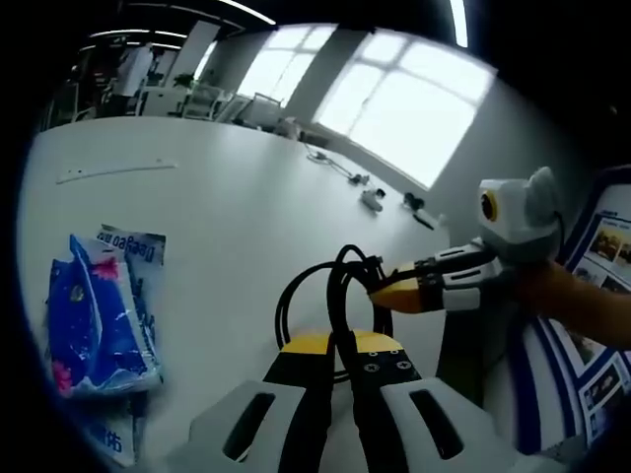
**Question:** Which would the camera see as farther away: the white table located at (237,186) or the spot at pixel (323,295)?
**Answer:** white table located at (237,186)

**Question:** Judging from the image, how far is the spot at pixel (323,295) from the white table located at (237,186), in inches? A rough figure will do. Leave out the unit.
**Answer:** 11

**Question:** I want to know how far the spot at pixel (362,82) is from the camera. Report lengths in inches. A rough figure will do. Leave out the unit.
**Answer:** 80

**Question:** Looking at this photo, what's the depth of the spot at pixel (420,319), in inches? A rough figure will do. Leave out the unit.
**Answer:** 12

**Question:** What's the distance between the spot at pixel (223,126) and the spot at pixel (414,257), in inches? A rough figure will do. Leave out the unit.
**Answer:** 38

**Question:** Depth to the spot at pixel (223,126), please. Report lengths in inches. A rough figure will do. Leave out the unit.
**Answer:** 30

